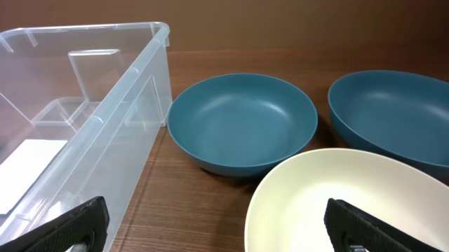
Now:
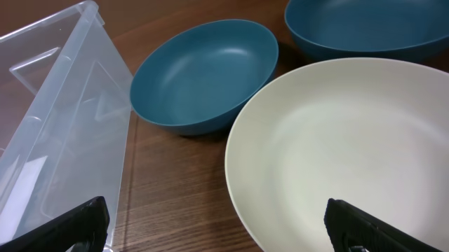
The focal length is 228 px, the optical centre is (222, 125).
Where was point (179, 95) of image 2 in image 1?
[210, 129]
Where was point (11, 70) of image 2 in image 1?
[69, 54]
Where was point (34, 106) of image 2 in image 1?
[100, 109]
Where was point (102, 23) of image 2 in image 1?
[167, 44]
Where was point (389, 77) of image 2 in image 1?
[415, 186]
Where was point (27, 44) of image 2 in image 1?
[93, 38]
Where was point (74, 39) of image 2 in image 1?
[145, 55]
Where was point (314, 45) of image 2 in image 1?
[351, 131]
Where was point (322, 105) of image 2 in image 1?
[344, 188]
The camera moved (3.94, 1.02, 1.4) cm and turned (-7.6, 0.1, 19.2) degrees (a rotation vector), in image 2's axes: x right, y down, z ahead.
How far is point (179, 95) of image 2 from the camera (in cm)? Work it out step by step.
Match in image 1: (210, 129)
Lens distortion: small
Corrected for the turn = (210, 129) rotated by (7.6, -0.1, -19.2) degrees = (206, 103)
Disparity in x = 206 − 179 = 27 px
Pixels from centre = 206 − 222 = -16 px
Depth = (focal length × move right − pixels from centre × move ahead) ÷ disparity = (228 × 3.94 − (-16) × 1.4) ÷ 27 = (898.32 − (-22.4)) ÷ 27 = 920.72 ÷ 27 = 34.1 cm
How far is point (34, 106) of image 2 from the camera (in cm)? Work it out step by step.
Match in image 1: (100, 109)
Lens distortion: small
Corrected for the turn = (100, 109) rotated by (7.6, -0.1, -19.2) degrees = (95, 120)
Disparity in x = 95 − 34 = 61 px
Pixels from centre = 95 − 222 = -127 px
Depth = (focal length × move right − pixels from centre × move ahead) ÷ disparity = (228 × 3.94 − (-127) × 1.4) ÷ 61 = (898.32 − (-177.8)) ÷ 61 = 1076.12 ÷ 61 = 17.6 cm
